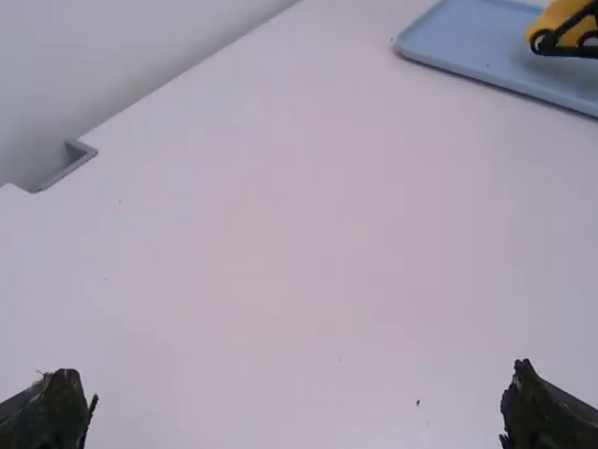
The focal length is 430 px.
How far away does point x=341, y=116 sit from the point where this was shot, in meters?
0.428 m.
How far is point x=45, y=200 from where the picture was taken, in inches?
12.7 in.
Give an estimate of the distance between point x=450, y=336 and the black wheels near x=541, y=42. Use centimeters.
39.2 cm.
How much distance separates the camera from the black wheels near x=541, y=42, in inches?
19.1 in.
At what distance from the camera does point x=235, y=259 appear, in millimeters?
294 mm.
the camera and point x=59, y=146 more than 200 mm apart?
Yep.
